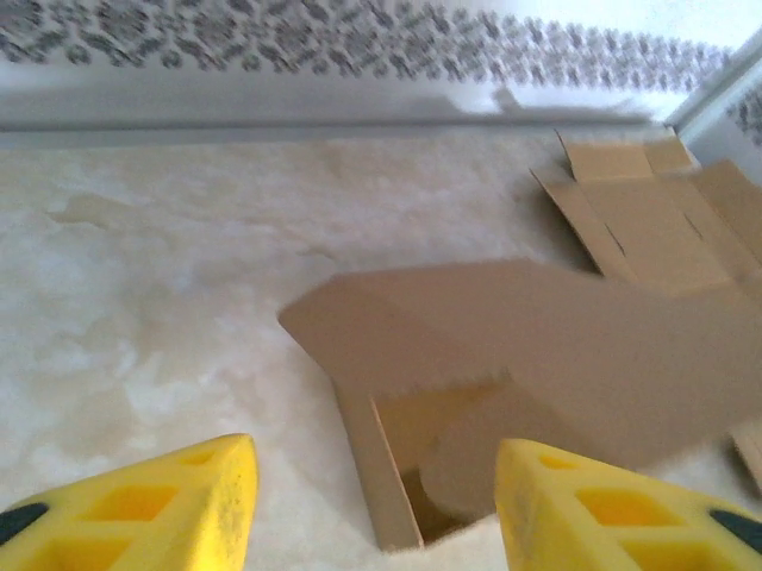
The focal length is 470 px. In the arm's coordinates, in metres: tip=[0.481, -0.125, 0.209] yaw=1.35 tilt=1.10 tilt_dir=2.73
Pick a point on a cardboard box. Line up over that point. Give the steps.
Cardboard box: at (437, 409)
Going straight down, the gripper lands at: (246, 551)
Offset right in the picture ≈ 0.110 m
Offset up in the picture ≈ 0.088 m
Picture right, in the arm's axes = (cos(yaw), sin(yaw)) = (cos(1.35), sin(1.35)) = (0.219, 0.976)
Picture up, in the arm's axes = (-sin(yaw), cos(yaw)) = (-0.976, 0.219)
Move = offset right · picture right + offset up · picture up = 0.110 · (0.219, 0.976) + 0.088 · (-0.976, 0.219) = (-0.062, 0.127) m
New position = tip + move = (0.481, -0.125) + (-0.062, 0.127) = (0.419, 0.002) m
Distance to move = √((-0.062)² + 0.127²) = 0.141 m
Already lined up (within 0.02 m)? 0.141 ≥ 0.02, so no
